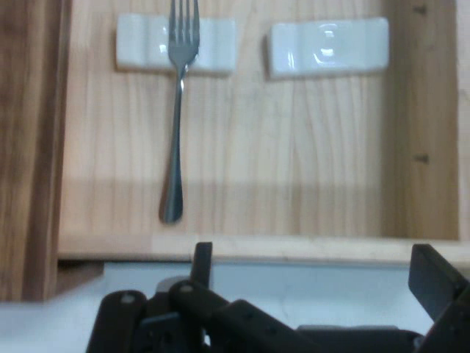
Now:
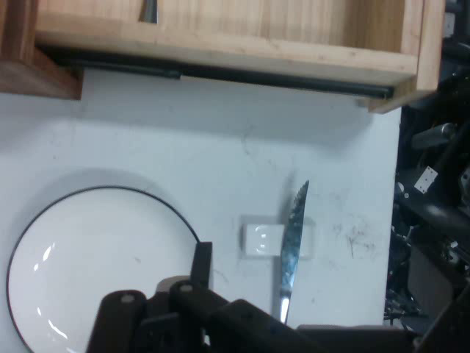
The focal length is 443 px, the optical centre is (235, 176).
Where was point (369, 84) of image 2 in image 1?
hidden
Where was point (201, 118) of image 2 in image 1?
[234, 284]
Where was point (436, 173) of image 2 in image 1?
out of view
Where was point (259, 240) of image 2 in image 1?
out of view
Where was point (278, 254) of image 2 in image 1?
out of view
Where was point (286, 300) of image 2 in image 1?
out of view
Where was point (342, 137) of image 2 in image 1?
[389, 291]
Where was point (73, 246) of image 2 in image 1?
out of view
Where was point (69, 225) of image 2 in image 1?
out of view
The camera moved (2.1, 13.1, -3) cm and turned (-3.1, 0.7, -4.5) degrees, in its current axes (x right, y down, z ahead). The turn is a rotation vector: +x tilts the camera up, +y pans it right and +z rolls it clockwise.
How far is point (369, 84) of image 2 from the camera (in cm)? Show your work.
In image 1: hidden, so can't triangulate
Depth ≈ 37.0 cm
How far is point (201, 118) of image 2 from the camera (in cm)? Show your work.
In image 1: (234, 284)
Lens distortion: small
Without the rotation = (234, 284) rotated by (3.1, -0.7, 4.5) degrees = (221, 258)
Shift in y = 258 - 118 = 140 px
Pixels from centre = 258 - 176 = 82 px
Depth = (focal length * move down - pixels from centre * move ahead) / shift = (443 * 13.1 - 82 * (-3)) / 140 = (5803.3 - (-246)) / 140 = 6049.3 / 140 = 43.2 cm
